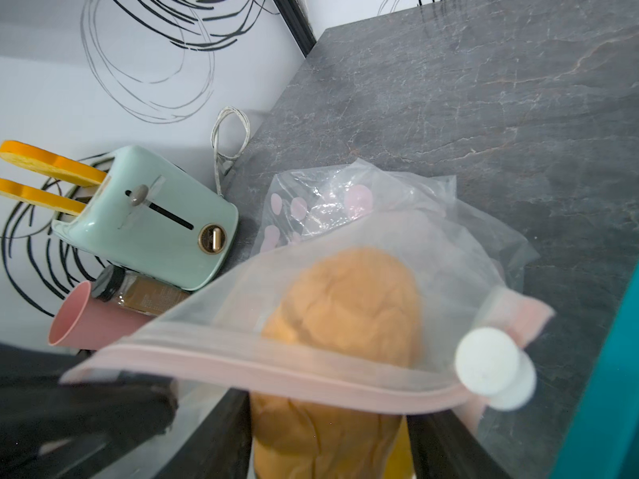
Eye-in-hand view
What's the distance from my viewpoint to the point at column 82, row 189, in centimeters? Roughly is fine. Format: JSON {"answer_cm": 38}
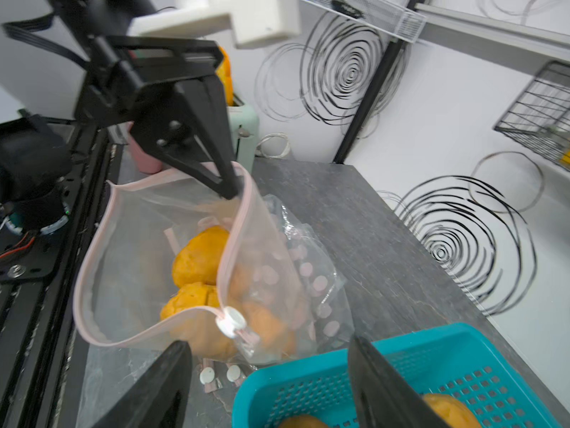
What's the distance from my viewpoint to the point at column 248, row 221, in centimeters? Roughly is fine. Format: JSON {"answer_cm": 16}
